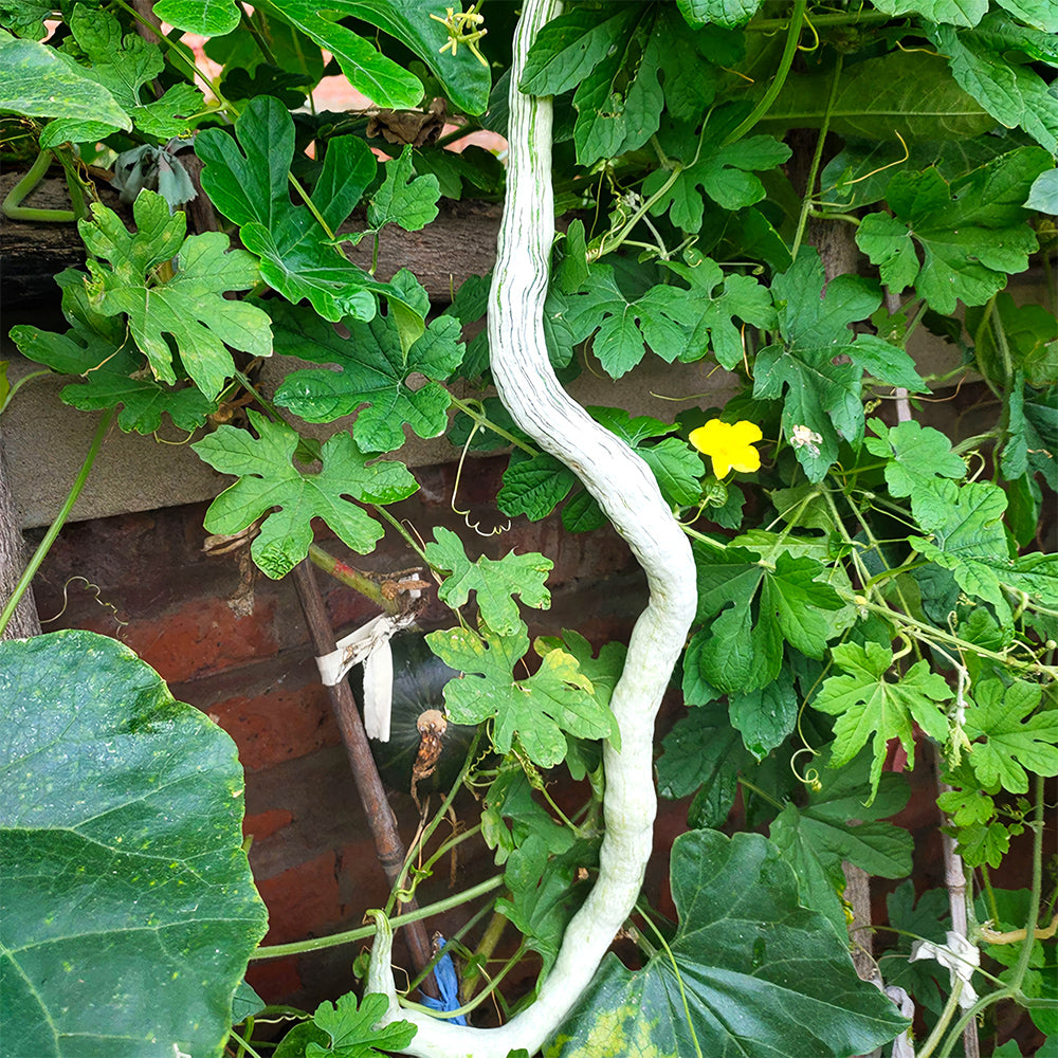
What would you say the width of the large green leaf at (817, 356) is?
Options: 23.0 cm | 12.1 cm
Answer:
12.1 cm
How broad is the brown twig at (363, 762)?
Options: 1.9 cm | 8.6 cm | 4.0 cm
Answer:
1.9 cm
From the image, estimate how long the large green leaf at (817, 356) really is.
Options: 17.7 cm | 72.8 cm | 35.9 cm
Answer:
17.7 cm
Determine whether the green vine leaf at (288, 221) or the brown twig at (363, 762) is closer to the camera.
Options: the green vine leaf | the brown twig
Answer:
the green vine leaf
Bigger in real life: the green vine leaf at (288, 221) or the lobed leaf at (295, 491)?
Options: the lobed leaf | the green vine leaf
Answer:
the green vine leaf
